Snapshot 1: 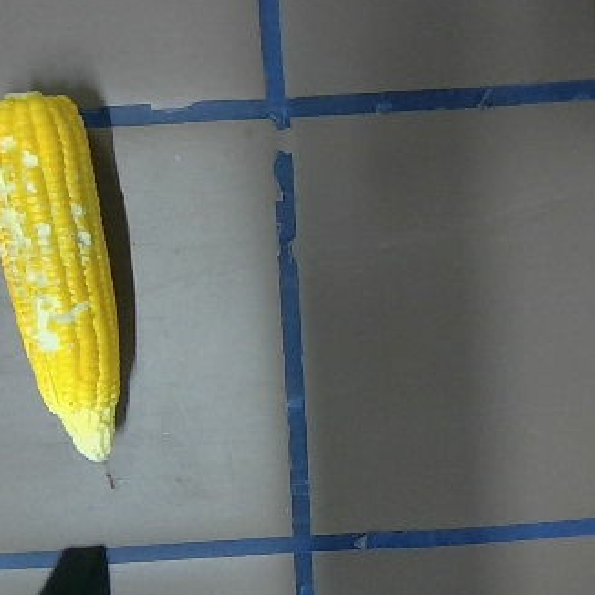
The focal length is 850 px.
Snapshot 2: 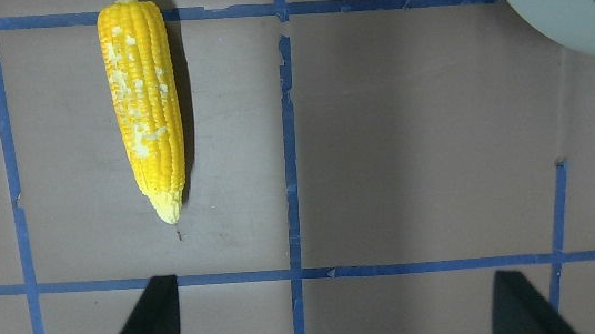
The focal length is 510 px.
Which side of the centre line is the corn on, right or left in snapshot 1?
left
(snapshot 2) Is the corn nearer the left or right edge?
left
